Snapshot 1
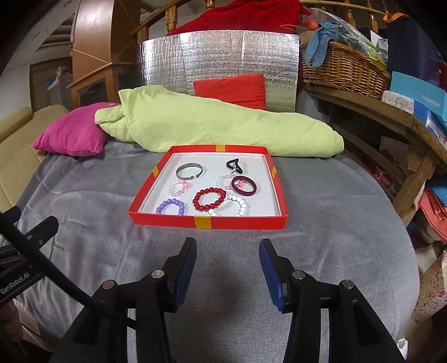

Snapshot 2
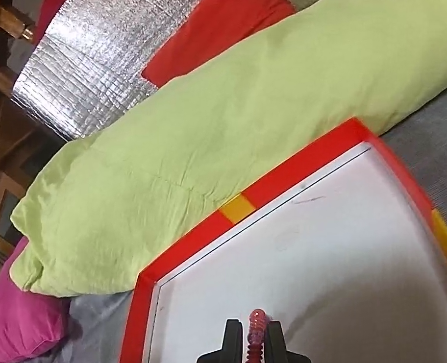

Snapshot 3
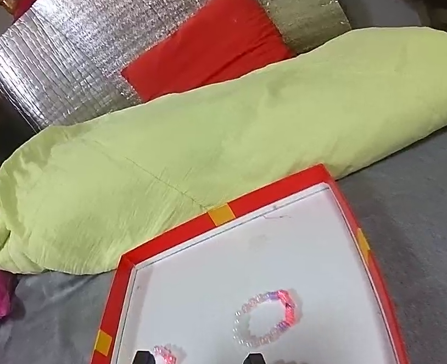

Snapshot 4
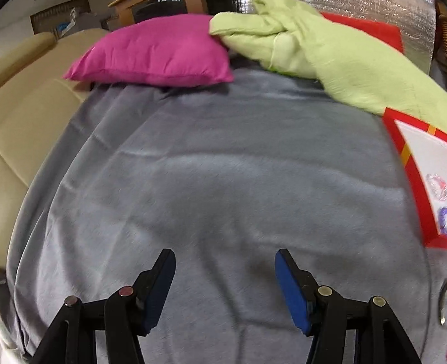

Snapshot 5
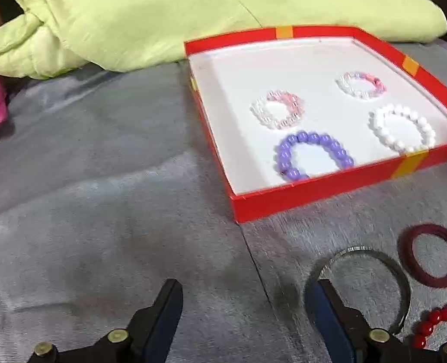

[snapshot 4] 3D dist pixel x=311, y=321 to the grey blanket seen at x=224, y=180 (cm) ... 18.3
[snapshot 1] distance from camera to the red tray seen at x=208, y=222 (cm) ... 25.8
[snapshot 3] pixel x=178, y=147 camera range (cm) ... 40.1
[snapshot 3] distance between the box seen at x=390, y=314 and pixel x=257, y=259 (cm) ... 15.4
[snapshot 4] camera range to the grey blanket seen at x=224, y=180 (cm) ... 22.9
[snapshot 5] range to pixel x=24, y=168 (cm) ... 26.5
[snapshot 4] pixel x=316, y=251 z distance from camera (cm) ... 15.5
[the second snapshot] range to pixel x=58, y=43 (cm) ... 76.1
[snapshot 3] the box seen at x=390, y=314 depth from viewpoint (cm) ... 17.8
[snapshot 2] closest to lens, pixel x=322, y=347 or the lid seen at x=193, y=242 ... pixel x=322, y=347
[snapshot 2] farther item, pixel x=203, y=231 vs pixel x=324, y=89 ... pixel x=203, y=231
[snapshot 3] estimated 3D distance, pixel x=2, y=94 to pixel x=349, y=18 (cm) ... 107.4
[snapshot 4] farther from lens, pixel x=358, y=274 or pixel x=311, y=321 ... pixel x=358, y=274
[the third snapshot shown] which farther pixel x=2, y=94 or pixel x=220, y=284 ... pixel x=2, y=94
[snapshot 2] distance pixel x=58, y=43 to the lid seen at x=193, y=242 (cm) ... 84.6
